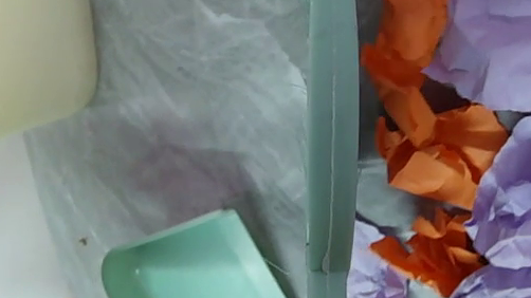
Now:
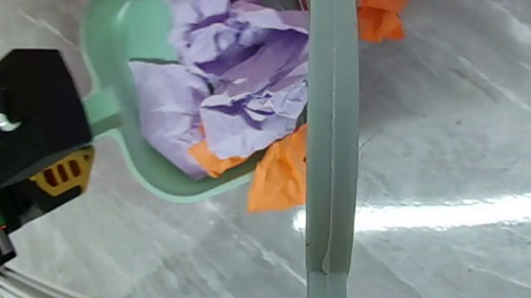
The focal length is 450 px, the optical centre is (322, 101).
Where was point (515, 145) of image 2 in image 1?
out of view
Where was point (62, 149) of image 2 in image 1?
moved
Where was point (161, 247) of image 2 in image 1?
out of view
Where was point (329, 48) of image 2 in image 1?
moved
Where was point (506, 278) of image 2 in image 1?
out of view
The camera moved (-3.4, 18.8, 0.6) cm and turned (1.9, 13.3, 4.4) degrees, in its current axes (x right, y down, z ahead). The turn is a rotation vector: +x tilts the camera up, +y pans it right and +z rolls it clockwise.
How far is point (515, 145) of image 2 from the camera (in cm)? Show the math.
Match in image 1: out of view, so can't triangulate
Depth ~ 20.8 cm
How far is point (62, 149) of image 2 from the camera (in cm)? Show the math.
Match in image 1: it moved, so can't triangulate
Depth ~ 13.9 cm
